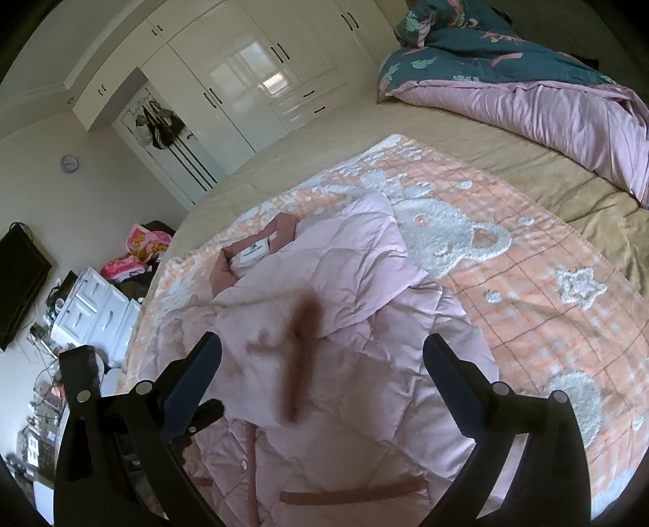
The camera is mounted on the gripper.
Looking at this photo, what's the depth of the white wardrobes at (252, 81)? Tell me briefly.

Around 185.5 cm.

Of pixel (247, 133) and pixel (269, 164), is the latter farther from the camera? (Y/N)

N.

How far does the camera sit from pixel (417, 396)? Tell me briefly.

17.7 cm, roughly.

